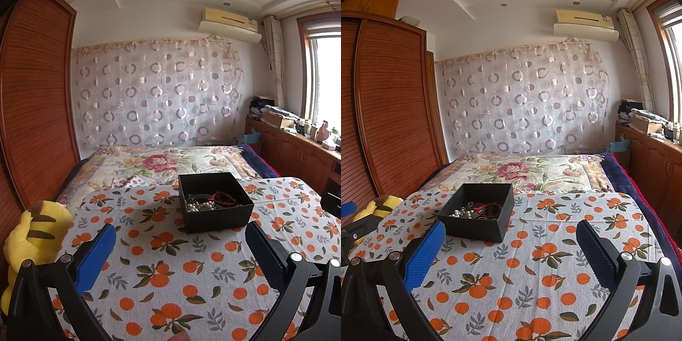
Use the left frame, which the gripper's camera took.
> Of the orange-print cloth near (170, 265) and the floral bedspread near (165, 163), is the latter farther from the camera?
yes
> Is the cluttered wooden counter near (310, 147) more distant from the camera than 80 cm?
yes
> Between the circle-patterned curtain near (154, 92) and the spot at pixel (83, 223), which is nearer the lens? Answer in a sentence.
Between the spot at pixel (83, 223) and the circle-patterned curtain near (154, 92), the one more in the foreground is the spot at pixel (83, 223).
